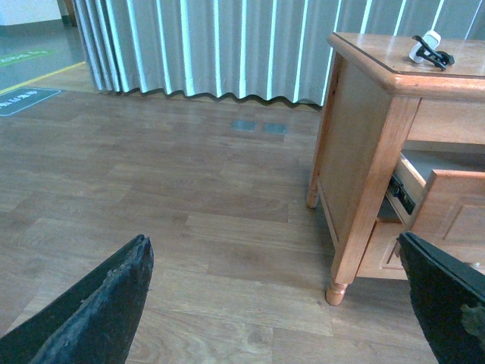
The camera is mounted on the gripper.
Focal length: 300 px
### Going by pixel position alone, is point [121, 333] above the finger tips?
No.

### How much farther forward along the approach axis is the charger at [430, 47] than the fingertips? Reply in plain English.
The charger at [430, 47]: 14.4 inches.

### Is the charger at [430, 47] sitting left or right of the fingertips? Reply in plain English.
It's right for the charger at [430, 47].

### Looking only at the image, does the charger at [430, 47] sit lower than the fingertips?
No.

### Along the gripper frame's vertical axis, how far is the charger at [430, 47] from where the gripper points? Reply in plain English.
Around 1.1 inches up, I think.

